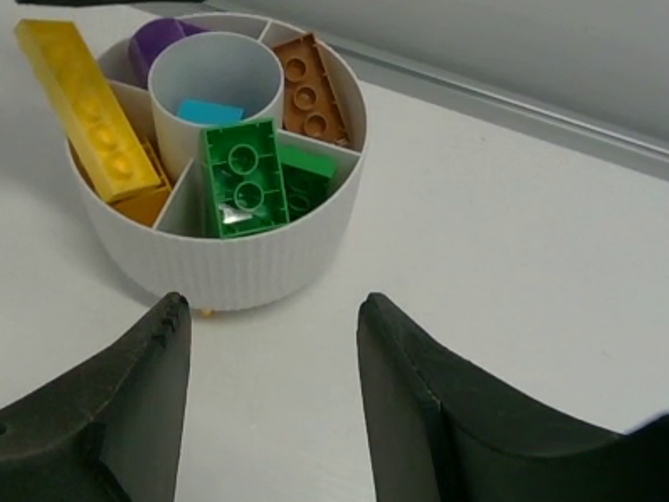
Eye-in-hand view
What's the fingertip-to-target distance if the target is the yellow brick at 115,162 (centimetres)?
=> The distance from the fingertips to the yellow brick at 115,162 is 18.2 centimetres.
